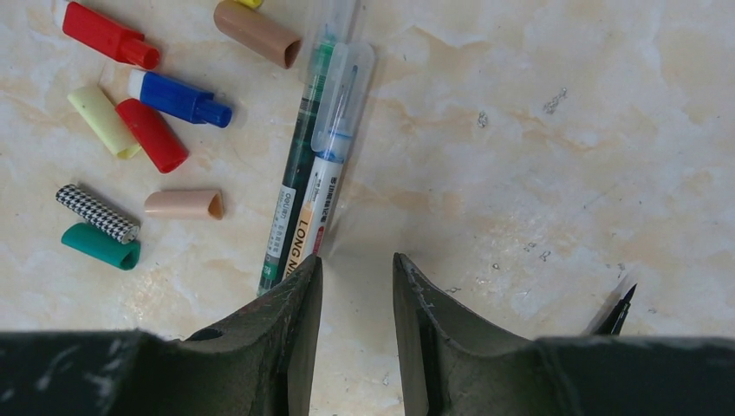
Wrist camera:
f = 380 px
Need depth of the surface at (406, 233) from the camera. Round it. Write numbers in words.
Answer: Fifteen centimetres
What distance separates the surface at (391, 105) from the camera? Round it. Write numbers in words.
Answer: Fourteen centimetres
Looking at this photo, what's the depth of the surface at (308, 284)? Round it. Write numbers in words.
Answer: Eleven centimetres
